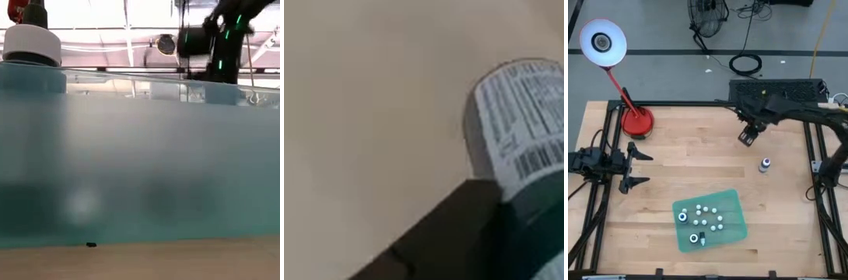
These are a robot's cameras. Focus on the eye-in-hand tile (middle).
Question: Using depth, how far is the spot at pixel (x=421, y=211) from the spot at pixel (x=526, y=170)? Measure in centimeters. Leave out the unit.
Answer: 13.2

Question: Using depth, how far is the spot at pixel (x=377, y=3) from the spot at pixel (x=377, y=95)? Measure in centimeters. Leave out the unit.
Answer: 3.1

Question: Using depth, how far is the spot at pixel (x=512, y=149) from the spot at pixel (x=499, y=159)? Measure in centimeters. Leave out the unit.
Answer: 0.3

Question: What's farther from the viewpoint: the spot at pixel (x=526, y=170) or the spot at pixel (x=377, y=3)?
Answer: spot at pixel (x=377, y=3)

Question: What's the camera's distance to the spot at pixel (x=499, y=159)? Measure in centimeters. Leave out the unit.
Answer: 10.9

